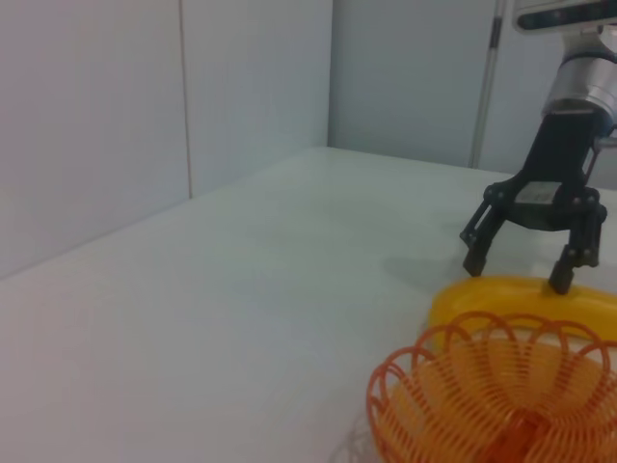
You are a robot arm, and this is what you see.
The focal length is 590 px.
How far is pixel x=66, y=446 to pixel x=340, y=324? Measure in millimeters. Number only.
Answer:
201
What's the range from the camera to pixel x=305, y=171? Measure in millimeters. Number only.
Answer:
811
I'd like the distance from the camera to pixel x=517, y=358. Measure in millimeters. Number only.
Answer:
358
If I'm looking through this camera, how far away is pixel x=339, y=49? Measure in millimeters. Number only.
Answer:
930
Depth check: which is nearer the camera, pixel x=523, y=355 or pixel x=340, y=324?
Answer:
pixel x=523, y=355
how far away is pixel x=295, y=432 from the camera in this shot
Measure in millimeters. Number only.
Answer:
328
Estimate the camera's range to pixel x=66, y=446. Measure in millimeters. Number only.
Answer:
314
